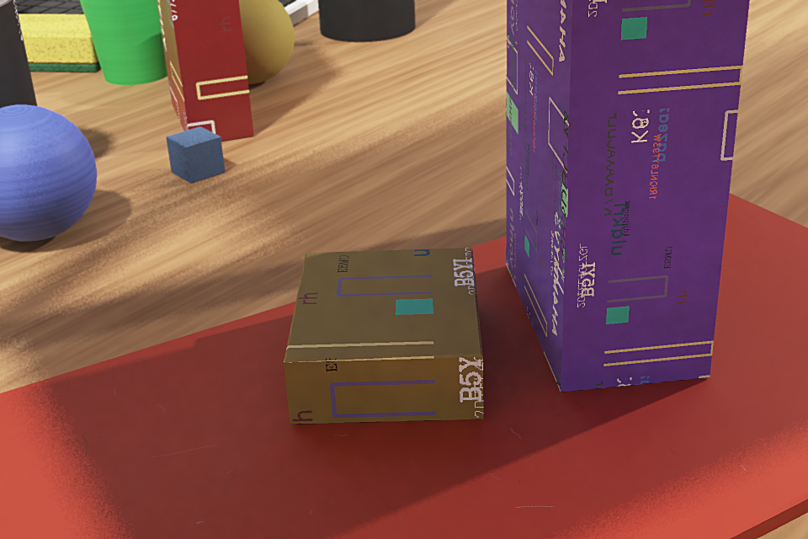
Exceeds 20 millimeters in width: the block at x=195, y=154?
yep
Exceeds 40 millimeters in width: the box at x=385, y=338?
yep
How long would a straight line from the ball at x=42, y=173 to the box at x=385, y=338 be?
Best guess: 215 millimeters.
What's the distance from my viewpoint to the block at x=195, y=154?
Roughly 600 millimeters.
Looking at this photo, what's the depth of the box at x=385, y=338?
The camera is 387 millimeters from the box at x=385, y=338.
